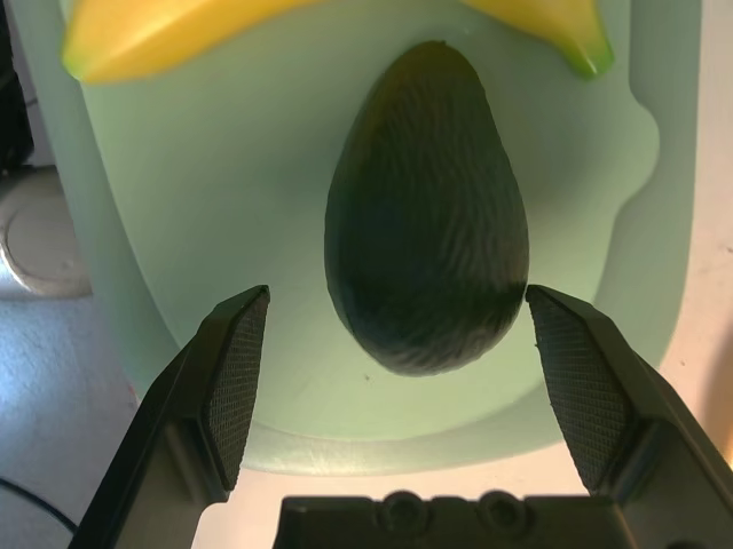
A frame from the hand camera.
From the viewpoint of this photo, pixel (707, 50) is 14cm away.
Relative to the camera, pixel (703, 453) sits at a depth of 7cm.
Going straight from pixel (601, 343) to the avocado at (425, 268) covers 4cm.
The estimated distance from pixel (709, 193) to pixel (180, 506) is 17cm.
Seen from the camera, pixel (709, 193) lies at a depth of 14cm.
